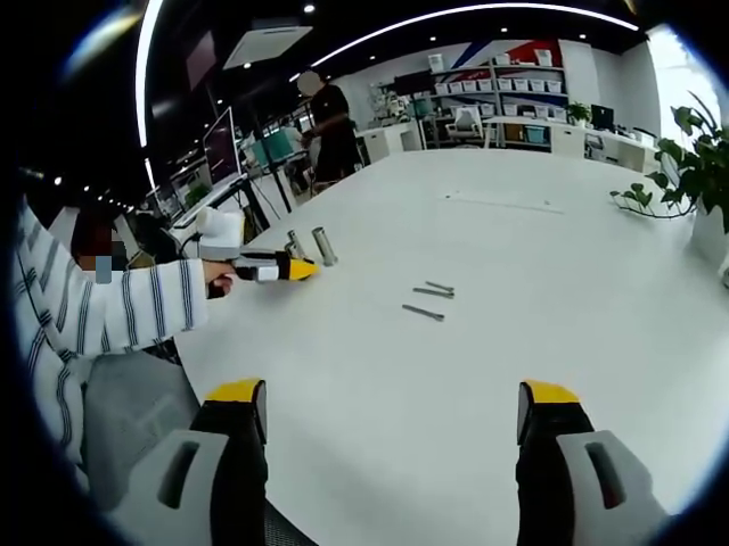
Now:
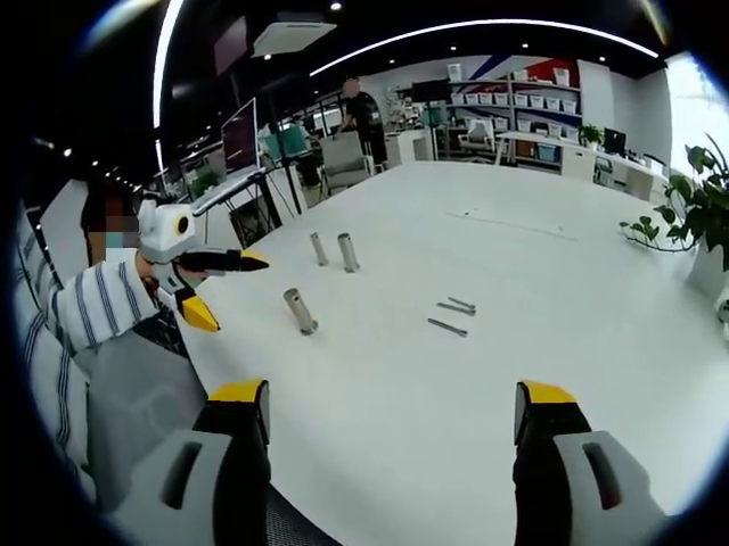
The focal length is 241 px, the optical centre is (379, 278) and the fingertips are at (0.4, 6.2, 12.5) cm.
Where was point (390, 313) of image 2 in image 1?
[365, 303]
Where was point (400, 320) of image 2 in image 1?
[377, 309]
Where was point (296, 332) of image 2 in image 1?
[278, 329]
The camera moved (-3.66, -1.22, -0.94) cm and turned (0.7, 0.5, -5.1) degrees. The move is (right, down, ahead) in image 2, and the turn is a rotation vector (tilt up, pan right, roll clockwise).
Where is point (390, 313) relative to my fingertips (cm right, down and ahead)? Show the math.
Same point in image 1: (365, 303)
Lens distortion: small
With the camera's turn undone = (365, 303) rotated by (-0.7, -0.5, 5.1) degrees = (361, 305)
Disparity in x = 361 − 390 = -29 px
Pixels from centre = 361 − 379 = -18 px
Depth = (focal length × move right − pixels from centre × move ahead) ÷ disparity = (241 × (-3.66) − (-18) × (-0.94)) ÷ (-29) = (-882.06 − 16.92) ÷ (-29) = -898.98 ÷ (-29) = 31.0 cm
Right of the camera ≈ 1.3 cm
Down from the camera ≈ 4.6 cm
From the fingertips = (right, down, depth) − fingertips = (1.3, 4.6, 31.0) − (0.4, 6.2, 12.5) = (0.9, -1.6, 18.5) cm
Would closing now pinch that exact spot? no
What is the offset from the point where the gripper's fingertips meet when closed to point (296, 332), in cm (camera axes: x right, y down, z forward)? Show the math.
Same point in image 1: (278, 329)
Lens distortion: too large to triangulate
Depth ≈ 31.4 cm
Right of the camera ≈ -11.5 cm
Down from the camera ≈ 7.5 cm
From the fingertips = (right, down, depth) − fingertips = (-11.5, 7.5, 31.4) − (0.4, 6.2, 12.5) = (-11.9, 1.3, 18.9) cm
Would closing now pinch that exact spot? no
